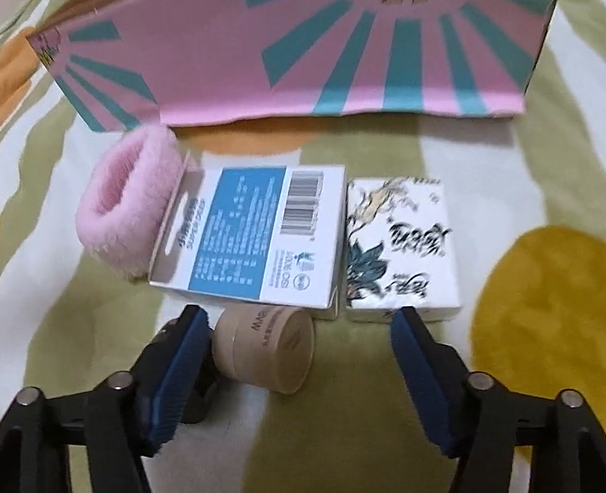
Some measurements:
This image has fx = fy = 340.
From the viewpoint, the spot at pixel (341, 324) is farther than the spot at pixel (489, 392) by approximately 8 centimeters.
Between the spot at pixel (399, 346) and the spot at pixel (468, 238), the object deeper in the scene is the spot at pixel (468, 238).
From the lens, the spot at pixel (210, 76) is about 17 centimeters away.
The spot at pixel (184, 241) lies at roughly 15 centimeters from the camera.
The spot at pixel (349, 190) lies at roughly 15 centimeters from the camera.
